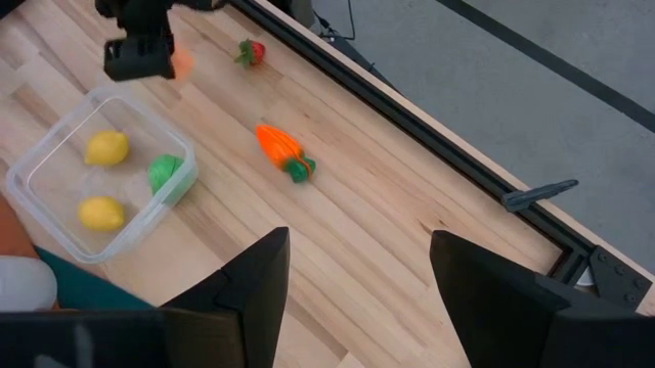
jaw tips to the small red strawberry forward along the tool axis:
0.398 metres
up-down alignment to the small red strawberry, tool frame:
Up: 0.071 metres
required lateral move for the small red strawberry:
Left
